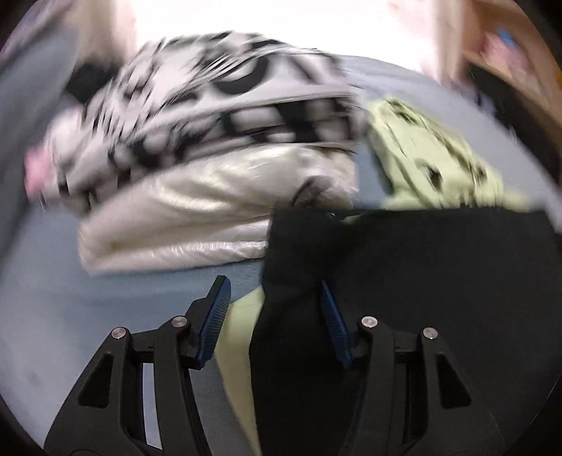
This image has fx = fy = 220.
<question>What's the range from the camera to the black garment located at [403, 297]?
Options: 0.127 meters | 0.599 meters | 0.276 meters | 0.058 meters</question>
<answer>0.127 meters</answer>
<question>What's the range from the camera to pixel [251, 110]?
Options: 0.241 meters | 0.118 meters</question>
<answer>0.118 meters</answer>
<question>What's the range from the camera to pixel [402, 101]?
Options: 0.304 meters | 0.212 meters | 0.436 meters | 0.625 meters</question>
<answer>0.436 meters</answer>
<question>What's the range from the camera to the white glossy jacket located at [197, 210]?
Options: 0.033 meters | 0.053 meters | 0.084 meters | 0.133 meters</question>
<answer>0.133 meters</answer>
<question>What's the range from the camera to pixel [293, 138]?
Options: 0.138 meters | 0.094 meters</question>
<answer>0.138 meters</answer>
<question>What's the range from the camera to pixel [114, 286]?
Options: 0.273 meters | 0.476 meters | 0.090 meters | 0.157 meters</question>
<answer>0.157 meters</answer>
